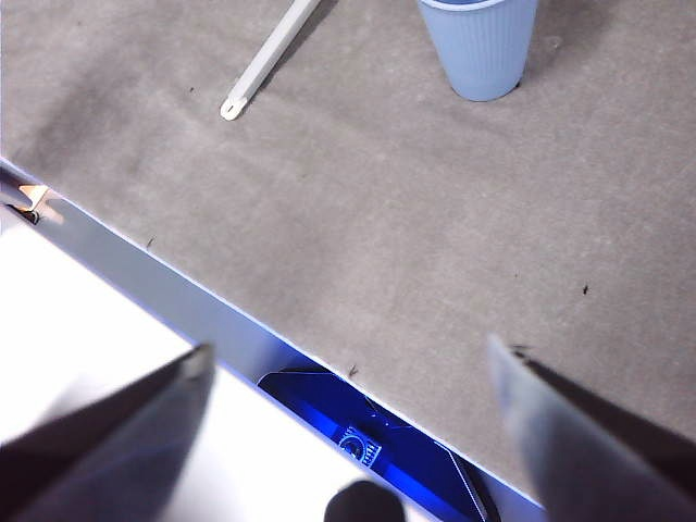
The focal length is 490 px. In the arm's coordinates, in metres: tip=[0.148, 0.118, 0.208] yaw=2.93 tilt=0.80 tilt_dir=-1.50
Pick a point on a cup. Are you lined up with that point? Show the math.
Cup: at (483, 42)
Going straight down, the gripper lands at: (436, 416)
Error right in the picture ≈ 0.048 m
Error up in the picture ≈ 0.214 m
Picture right, in the arm's axes = (cos(yaw), sin(yaw)) = (cos(2.93), sin(2.93)) = (-0.978, 0.210)
Picture up, in the arm's axes = (-sin(yaw), cos(yaw)) = (-0.210, -0.978)
Move = error right × picture right + error up × picture up = 0.048 × (-0.978, 0.210) + 0.214 × (-0.210, -0.978) = (-0.092, -0.199) m
Goal = tip + move = (0.148, 0.118) + (-0.092, -0.199) = (0.056, -0.081) m
Length of the move = √((-0.092)² + (-0.199)²) = 0.219 m
Lined up (within 0.02 m)? 0.219 ≥ 0.02, so no
